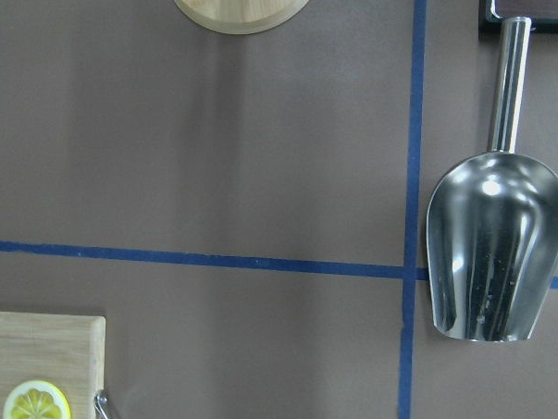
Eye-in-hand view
what's the real distance the surface at (410, 291) to the metal scoop at (495, 248)
[mm] Spell it out. Answer: Seventy-four millimetres
Can you tell how far the metal scoop at (495, 248) is from the camera, in mm? Spell it out. Answer: Three hundred seventeen millimetres
Tell me the distance from the viewpoint to the surface at (279, 290). [mm] Spell it out. Answer: Three hundred sixty-five millimetres
The surface at (210, 378) is how far from the camera, in mm? Spell it out. Answer: Three hundred sixty-eight millimetres
Between the surface at (502, 406) and the surface at (427, 299), what's the distance, in mm? Spell it out. Answer: One hundred millimetres
What's the z-distance of the surface at (502, 406) from the camera, in mm? Spell it out. Answer: Three hundred forty millimetres
